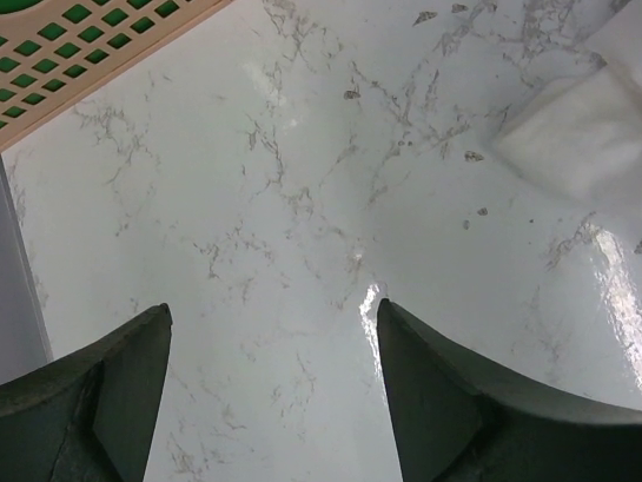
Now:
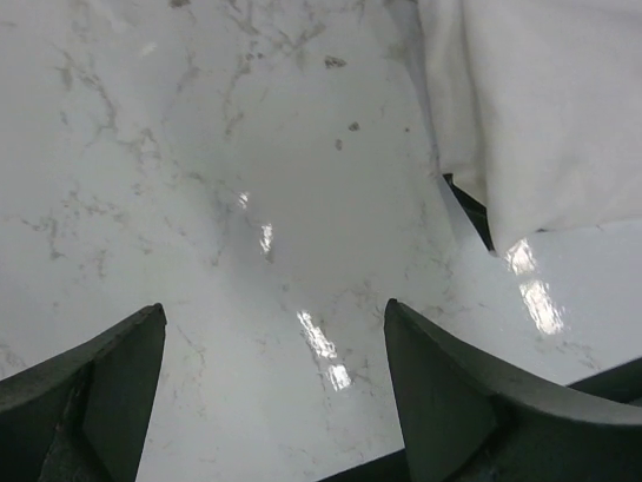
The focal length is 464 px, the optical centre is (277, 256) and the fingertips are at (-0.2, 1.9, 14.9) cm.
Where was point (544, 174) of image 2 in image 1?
out of view
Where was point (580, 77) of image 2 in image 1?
out of view
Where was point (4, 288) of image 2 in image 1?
[166, 293]
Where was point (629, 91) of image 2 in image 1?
out of view
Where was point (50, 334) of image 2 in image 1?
[192, 338]
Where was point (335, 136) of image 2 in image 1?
[464, 217]
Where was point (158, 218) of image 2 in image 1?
[300, 260]
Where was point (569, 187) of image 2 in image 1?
out of view
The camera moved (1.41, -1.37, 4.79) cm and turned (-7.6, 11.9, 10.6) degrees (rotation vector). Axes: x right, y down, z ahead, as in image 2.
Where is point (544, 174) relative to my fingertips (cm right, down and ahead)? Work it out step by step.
Match in image 1: out of view, so can't triangulate
Depth by eye: about 21.0 cm
Right of the camera = (x - centre x) * depth / focal length = (544 - 277) * 21.0 / 464 = 12.1 cm
Down from the camera = (y - centre y) * depth / focal length = (174 - 256) * 21.0 / 464 = -3.7 cm
Offset = (right, down, depth) - fingertips = (12.1, -3.7, 21.0) - (-0.2, 1.9, 14.9) = (12.3, -5.6, 6.1) cm
Between the fingers? no
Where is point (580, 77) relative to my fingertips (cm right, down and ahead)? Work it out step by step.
Match in image 1: out of view, so can't triangulate
Depth by eye: about 20.0 cm
Right of the camera: about 13.2 cm
Down from the camera: about -7.9 cm
Offset = (right, down, depth) - fingertips = (13.2, -7.9, 20.0) - (-0.2, 1.9, 14.9) = (13.4, -9.8, 5.1) cm
Between the fingers? no
